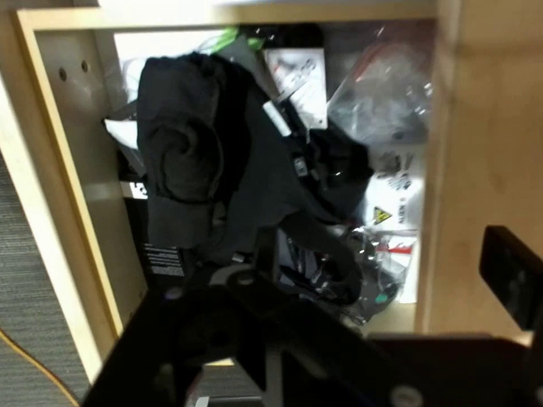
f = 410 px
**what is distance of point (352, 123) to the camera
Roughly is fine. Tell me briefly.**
Maybe 27 cm.

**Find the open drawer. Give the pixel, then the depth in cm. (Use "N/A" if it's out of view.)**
(74, 187), 35 cm

